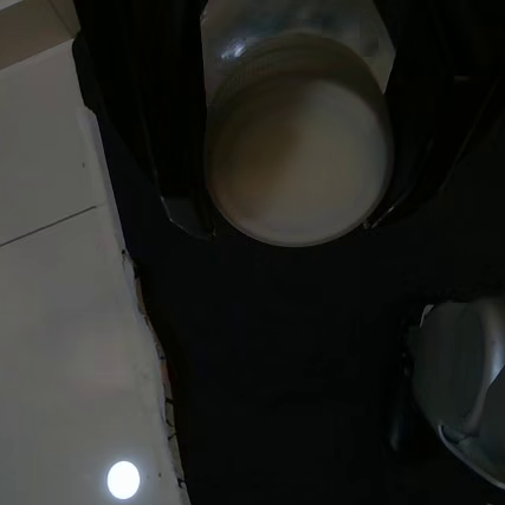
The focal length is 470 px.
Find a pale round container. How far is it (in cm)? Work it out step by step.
Pixel: (296, 155)
Opposite edges: (300, 34), (300, 245)
Size in the image = 245 − 34 = 211 px
Real size ≈ 3.9 cm
Depth = focal length × real size ÷ size in the image = 470 × 3.9 ÷ 211 = 8.7 cm
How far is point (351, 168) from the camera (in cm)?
8.6
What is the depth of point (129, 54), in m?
0.064
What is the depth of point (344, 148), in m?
0.084
